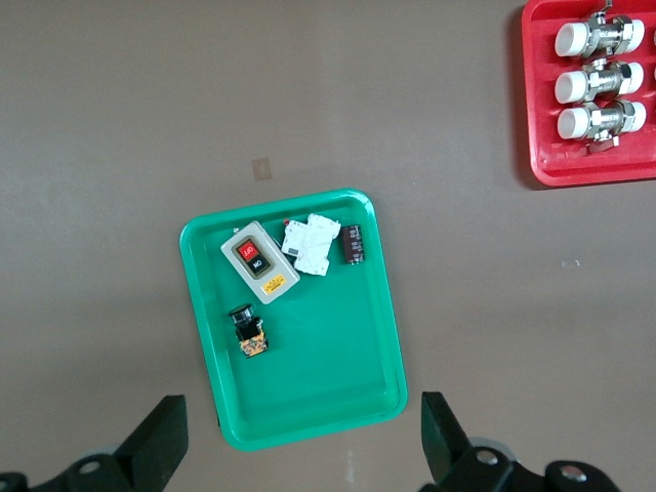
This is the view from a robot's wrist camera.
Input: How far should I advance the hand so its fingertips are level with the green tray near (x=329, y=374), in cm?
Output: 39.7 cm.
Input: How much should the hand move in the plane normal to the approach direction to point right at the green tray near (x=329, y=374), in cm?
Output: Right 0.7 cm and down 15.3 cm.
